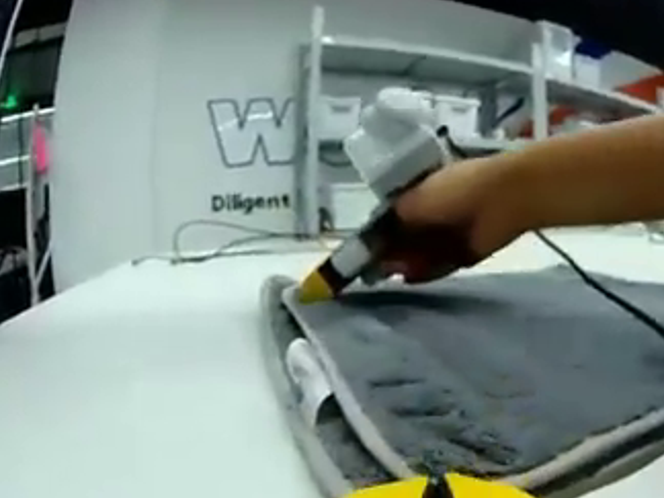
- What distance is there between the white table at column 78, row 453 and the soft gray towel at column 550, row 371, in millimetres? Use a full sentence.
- The estimated distance from the soft gray towel at column 550, row 371 to the white table at column 78, row 453 is 217 millimetres.
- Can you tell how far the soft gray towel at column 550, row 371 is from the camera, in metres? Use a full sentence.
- Looking through the camera, the soft gray towel at column 550, row 371 is about 0.179 metres away.
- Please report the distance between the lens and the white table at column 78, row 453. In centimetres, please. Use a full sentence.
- The estimated depth of the white table at column 78, row 453 from the camera is 14.8 centimetres.
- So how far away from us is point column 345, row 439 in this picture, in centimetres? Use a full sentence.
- Point column 345, row 439 lies at roughly 14.7 centimetres from the camera.
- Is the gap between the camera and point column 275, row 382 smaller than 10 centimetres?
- no
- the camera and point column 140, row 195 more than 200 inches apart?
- no
